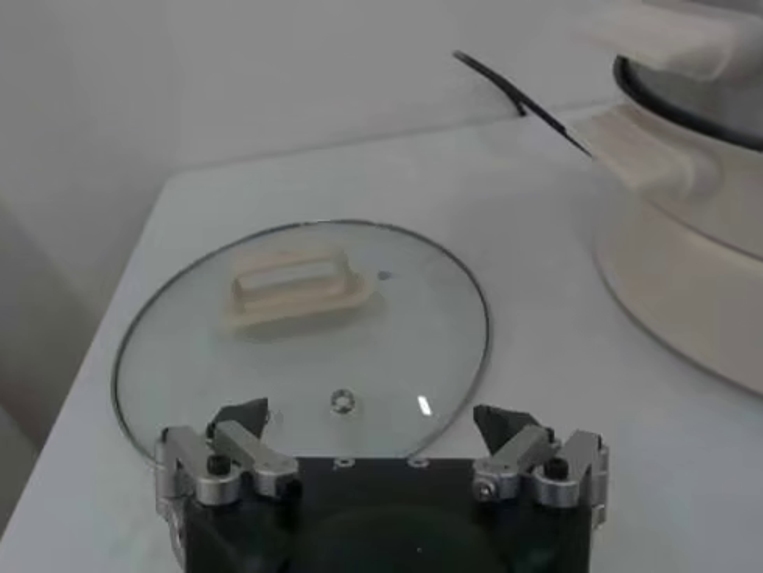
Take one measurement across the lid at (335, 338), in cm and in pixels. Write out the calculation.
Physical size ≈ 28.1 cm
Edges: (119, 343), (490, 336)
Apparent size = √((490 - 119)² + (343 - 336)²) = 371 px
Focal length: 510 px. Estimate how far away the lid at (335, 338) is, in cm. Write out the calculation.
Distance = focal length · physical size / apparent size = 510 · 28.1 / 371 = 38.6 cm
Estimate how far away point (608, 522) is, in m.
0.252
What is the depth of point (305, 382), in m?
0.342
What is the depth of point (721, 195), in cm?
25.0
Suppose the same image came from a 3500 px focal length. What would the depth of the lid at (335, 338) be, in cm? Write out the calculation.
Distance = focal length · physical size / apparent size = 3500 · 28.1 / 371 = 265.1 cm
